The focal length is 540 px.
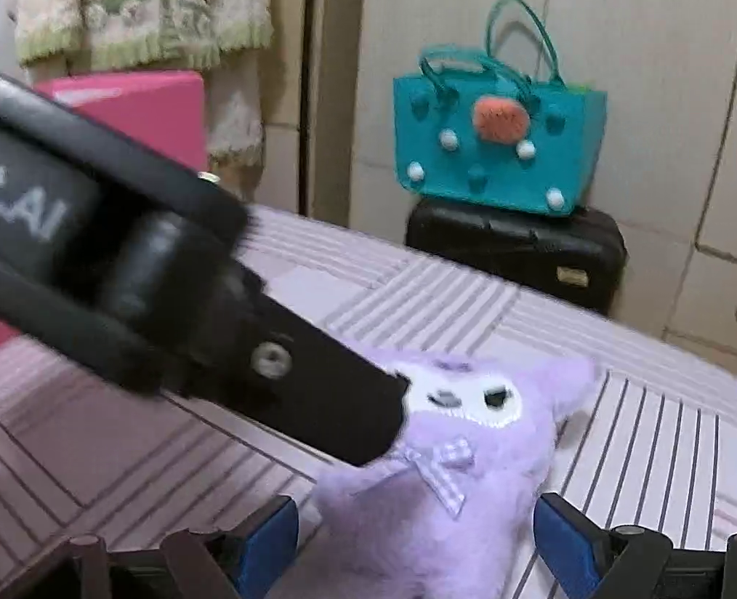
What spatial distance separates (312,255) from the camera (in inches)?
13.20

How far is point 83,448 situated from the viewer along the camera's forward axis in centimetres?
18.3

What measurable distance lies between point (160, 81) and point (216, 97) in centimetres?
92.0

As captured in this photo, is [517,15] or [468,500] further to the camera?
[517,15]

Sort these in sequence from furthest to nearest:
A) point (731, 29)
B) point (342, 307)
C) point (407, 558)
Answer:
point (731, 29) > point (342, 307) > point (407, 558)

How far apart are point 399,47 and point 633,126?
1.447 feet

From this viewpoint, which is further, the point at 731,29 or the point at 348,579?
the point at 731,29

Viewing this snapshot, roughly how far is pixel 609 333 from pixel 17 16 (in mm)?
1024

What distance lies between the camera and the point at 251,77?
3.854ft

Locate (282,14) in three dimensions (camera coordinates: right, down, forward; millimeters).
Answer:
(-205, -658, 1112)

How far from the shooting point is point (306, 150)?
0.90 metres

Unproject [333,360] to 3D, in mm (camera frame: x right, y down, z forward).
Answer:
(-6, 10, 86)

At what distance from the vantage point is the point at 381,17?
3.036 ft

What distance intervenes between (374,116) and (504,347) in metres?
0.85

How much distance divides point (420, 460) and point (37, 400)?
0.17 meters

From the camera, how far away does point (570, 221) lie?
2.619 feet

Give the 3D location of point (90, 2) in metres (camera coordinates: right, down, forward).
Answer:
(-0.504, -0.554, 0.779)

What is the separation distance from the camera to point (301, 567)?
0.14 metres

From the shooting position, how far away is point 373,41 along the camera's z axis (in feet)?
3.12

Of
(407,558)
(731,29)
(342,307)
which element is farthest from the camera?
(731,29)

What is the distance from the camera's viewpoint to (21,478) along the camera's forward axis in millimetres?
165

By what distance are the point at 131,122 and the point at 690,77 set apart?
2.800 ft
